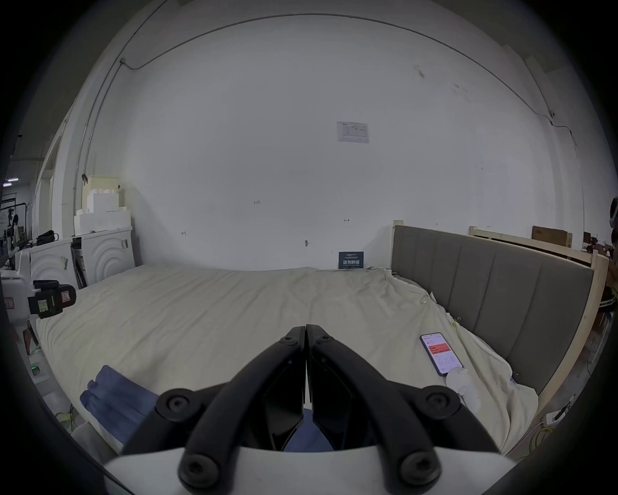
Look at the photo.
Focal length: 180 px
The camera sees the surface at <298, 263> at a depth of 126cm.
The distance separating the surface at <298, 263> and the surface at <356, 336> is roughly 81cm.
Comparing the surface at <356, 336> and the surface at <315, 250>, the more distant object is the surface at <315, 250>.
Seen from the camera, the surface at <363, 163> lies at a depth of 114cm.
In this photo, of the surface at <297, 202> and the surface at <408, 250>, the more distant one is the surface at <297, 202>.
